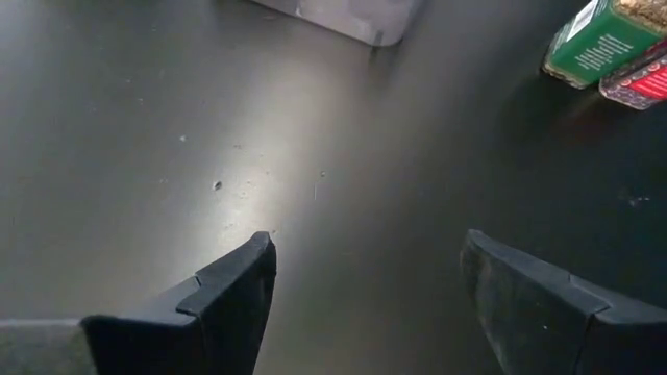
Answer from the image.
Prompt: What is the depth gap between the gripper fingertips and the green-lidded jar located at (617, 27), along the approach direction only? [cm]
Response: ~15.8 centimeters

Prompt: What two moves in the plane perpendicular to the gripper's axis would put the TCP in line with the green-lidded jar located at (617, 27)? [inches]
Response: right by 7.2 inches, then up by 3.2 inches

